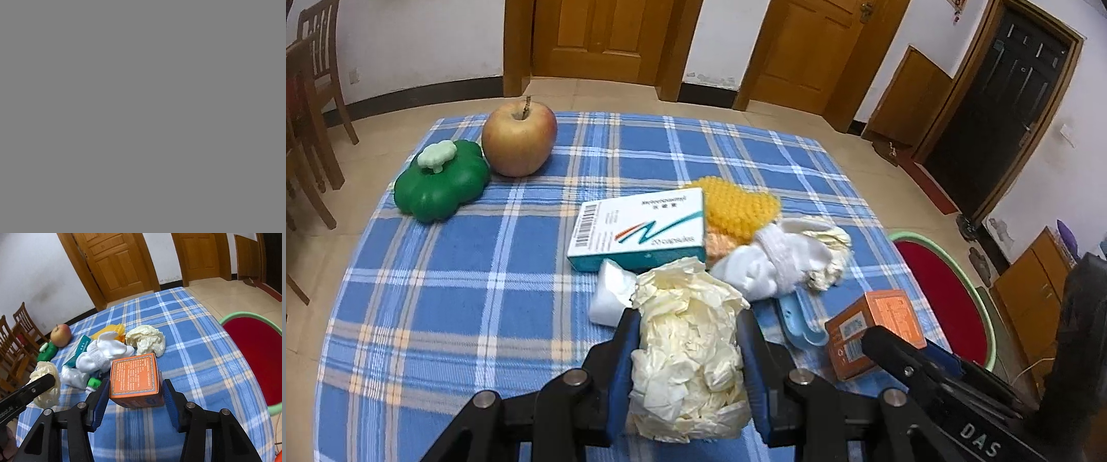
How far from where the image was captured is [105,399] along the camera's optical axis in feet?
0.314

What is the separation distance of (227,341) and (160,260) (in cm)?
159.7

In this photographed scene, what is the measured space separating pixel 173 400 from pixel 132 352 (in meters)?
0.116

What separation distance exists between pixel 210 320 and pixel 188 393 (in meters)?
0.156

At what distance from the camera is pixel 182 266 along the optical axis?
1.363m

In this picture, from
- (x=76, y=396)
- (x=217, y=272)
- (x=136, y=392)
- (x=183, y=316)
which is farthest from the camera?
(x=217, y=272)

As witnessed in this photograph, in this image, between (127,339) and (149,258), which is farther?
(149,258)

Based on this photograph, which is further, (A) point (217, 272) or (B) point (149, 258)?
(A) point (217, 272)

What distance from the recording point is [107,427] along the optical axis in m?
0.136

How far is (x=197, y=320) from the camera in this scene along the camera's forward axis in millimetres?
224

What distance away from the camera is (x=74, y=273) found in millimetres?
1247

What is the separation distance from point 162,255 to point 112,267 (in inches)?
29.68

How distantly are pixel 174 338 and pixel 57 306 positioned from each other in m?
2.031

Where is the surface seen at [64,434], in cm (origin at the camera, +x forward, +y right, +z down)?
(13.5, -12.6, 14.3)

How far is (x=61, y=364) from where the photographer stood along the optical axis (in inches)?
10.51

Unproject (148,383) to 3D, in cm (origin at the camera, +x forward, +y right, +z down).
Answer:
(10.5, 0.7, 3.2)

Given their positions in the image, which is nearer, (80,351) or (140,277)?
(80,351)

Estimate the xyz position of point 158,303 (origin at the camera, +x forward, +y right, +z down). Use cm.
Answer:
(31.4, 4.7, -11.9)

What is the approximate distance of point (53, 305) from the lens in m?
1.509

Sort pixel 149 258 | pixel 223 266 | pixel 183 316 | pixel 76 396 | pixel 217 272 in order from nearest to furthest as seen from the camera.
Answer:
pixel 76 396
pixel 183 316
pixel 149 258
pixel 223 266
pixel 217 272

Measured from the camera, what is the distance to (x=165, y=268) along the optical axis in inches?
54.15

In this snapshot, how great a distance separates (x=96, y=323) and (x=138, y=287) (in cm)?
166.2

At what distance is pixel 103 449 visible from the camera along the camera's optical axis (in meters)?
0.113
